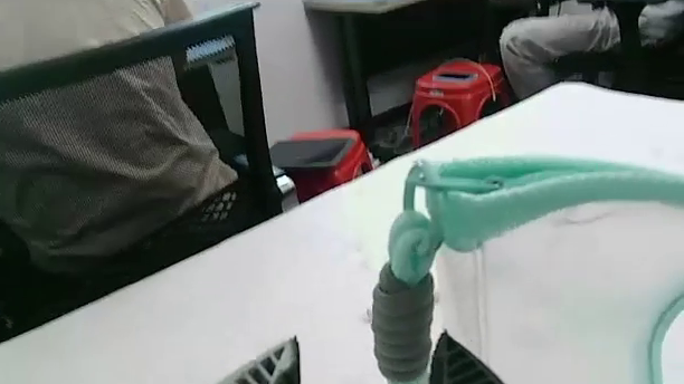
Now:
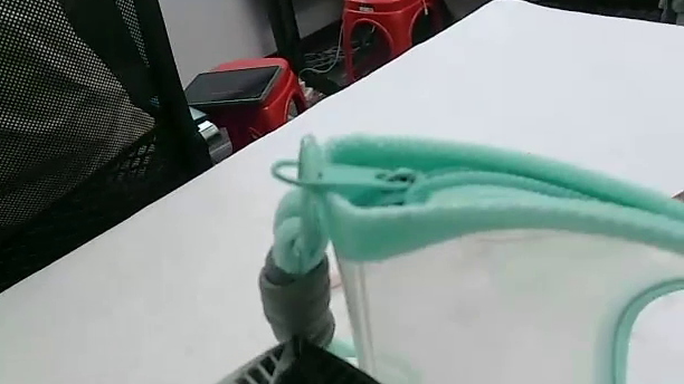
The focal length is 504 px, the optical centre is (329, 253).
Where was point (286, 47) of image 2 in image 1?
[358, 123]
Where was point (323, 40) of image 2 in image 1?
[393, 119]
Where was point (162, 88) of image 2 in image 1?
[251, 146]
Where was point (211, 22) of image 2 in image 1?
[291, 100]
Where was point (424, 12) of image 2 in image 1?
[492, 98]
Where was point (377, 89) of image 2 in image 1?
[442, 157]
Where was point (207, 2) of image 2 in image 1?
[289, 82]
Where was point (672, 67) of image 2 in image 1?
out of view
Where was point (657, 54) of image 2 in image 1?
out of view
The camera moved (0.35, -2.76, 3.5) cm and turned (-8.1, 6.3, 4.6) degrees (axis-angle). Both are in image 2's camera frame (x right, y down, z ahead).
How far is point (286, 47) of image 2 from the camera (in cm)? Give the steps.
Same point in image 1: (358, 123)
Lens distortion: small
Without the rotation = (358, 123) rotated by (8.1, -6.3, -4.6) degrees = (289, 44)
Shift in x = 289 - 286 = 3 px, too small to triangulate
Depth by eye ≈ 216.6 cm
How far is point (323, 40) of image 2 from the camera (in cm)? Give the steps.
Same point in image 1: (393, 119)
Lens distortion: small
Without the rotation = (393, 119) rotated by (8.1, -6.3, -4.6) degrees = (325, 38)
Shift in x = 325 - 323 = 2 px, too small to triangulate
Depth by eye ≈ 224.1 cm
